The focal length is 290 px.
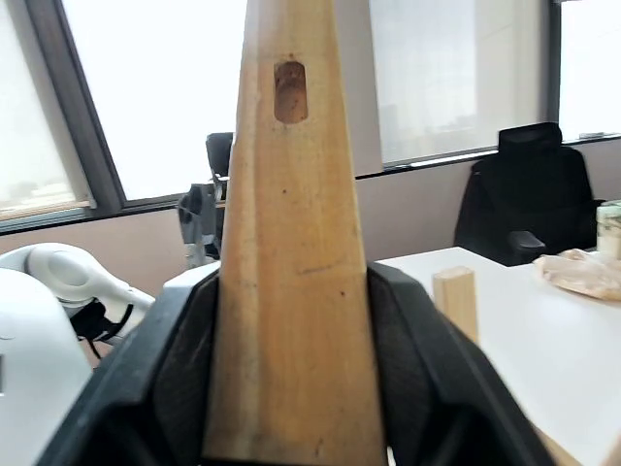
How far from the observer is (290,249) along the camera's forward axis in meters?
0.08

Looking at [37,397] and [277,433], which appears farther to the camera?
[37,397]

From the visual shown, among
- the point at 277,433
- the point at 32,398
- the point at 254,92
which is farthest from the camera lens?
the point at 32,398

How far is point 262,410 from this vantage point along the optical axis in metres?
0.07

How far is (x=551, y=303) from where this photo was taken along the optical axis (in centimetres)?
59.3

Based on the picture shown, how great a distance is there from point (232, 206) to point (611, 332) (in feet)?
2.25

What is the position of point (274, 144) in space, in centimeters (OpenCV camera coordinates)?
(-1.0, -3.4, 9.5)

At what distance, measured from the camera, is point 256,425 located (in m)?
0.07

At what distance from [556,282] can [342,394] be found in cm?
79.8

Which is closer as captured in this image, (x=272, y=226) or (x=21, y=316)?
(x=272, y=226)

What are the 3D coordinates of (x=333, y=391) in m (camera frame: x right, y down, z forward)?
(0.007, 0.035, 0.072)

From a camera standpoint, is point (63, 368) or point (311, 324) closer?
point (311, 324)

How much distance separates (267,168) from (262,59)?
0.139ft

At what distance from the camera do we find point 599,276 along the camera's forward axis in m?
0.61

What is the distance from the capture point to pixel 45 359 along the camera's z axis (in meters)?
0.21

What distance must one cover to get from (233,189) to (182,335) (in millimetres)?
48

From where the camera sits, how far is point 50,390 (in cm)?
20.2

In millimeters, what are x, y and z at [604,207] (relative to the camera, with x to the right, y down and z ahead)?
(702, -99, 684)

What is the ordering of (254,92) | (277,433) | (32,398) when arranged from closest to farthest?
1. (277,433)
2. (254,92)
3. (32,398)

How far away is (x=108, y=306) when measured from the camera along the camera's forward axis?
32.8cm

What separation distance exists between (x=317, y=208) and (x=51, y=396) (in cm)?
24.0

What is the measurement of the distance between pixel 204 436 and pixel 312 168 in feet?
0.26

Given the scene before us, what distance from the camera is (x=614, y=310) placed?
0.54m
